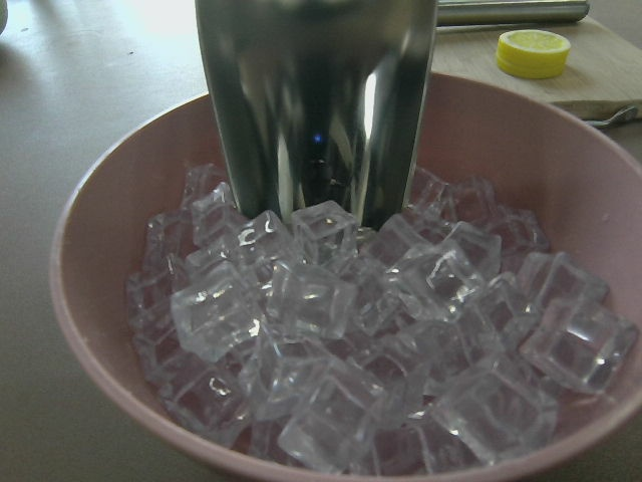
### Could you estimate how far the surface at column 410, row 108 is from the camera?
194mm

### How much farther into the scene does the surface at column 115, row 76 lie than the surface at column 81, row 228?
311mm

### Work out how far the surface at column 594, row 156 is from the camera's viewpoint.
178mm

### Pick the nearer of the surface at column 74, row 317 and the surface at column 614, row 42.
The surface at column 74, row 317

